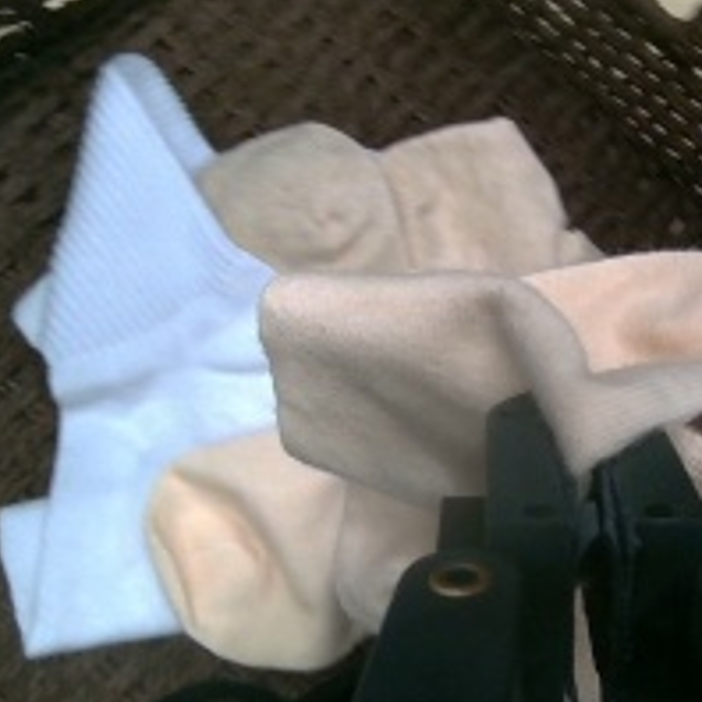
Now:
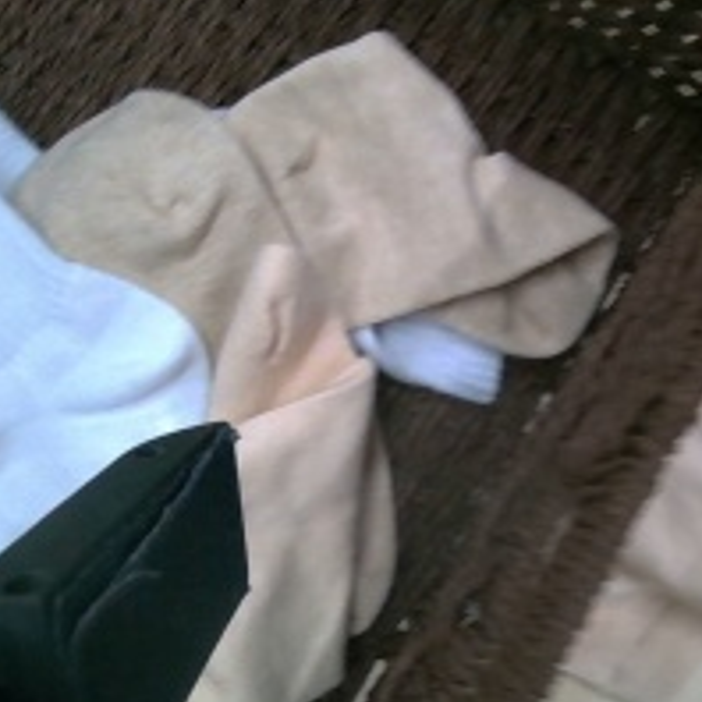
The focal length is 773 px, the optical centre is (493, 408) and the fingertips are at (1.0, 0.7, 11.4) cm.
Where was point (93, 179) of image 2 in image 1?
[270, 187]
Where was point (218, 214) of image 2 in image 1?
[361, 235]
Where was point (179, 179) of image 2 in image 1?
[338, 201]
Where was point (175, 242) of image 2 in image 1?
[324, 250]
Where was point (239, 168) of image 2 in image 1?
[384, 201]
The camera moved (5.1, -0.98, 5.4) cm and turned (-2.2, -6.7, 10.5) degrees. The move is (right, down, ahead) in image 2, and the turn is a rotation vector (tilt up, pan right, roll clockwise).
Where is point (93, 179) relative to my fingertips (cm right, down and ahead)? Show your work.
Match in image 1: (270, 187)
Lens distortion: small
Without the rotation = (270, 187) rotated by (2.2, 6.7, -10.5) degrees = (325, 197)
Disparity in x = 325 − 93 = 232 px
Pixels from centre = 325 − 493 = -168 px
Depth = (focal length × move right − pixels from centre × move ahead) ÷ disparity = (773 × 5.1 − (-168) × 5.4) ÷ 232 = (3942.3 − (-907.2)) ÷ 232 = 4849.5 ÷ 232 = 20.9 cm
Right of the camera = (x − centre x) × depth ÷ focal length = (93 − 493) × 20.9 ÷ 773 = -10.8 cm
Down from the camera = (y − centre y) × depth ÷ focal length = (179 − 408) × 20.9 ÷ 773 = -6.2 cm
Offset = (right, down, depth) − fingertips = (-10.8, -6.2, 20.9) − (1.0, 0.7, 11.4) = (-11.8, -6.9, 9.5) cm
Would closing now pinch that exact spot? no
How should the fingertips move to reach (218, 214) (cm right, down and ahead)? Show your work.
Match in image 1: (361, 235)
Lens distortion: small
Without the rotation = (361, 235) rotated by (2.2, 6.7, -10.5) degrees = (420, 225)
Disparity in x = 420 − 218 = 202 px
Pixels from centre = 420 − 493 = -73 px
Depth = (focal length × move right − pixels from centre × move ahead) ÷ disparity = (773 × 5.1 − (-73) × 5.4) ÷ 202 = (3942.3 − (-394.2)) ÷ 202 = 4336.5 ÷ 202 = 21.5 cm
Right of the camera = (x − centre x) × depth ÷ focal length = (218 − 493) × 21.5 ÷ 773 = -7.6 cm
Down from the camera = (y − centre y) × depth ÷ focal length = (214 − 408) × 21.5 ÷ 773 = -5.4 cm
Offset = (right, down, depth) − fingertips = (-7.6, -5.4, 21.5) − (1.0, 0.7, 11.4) = (-8.6, -6.1, 10.1) cm
Would closing now pinch that exact spot? no
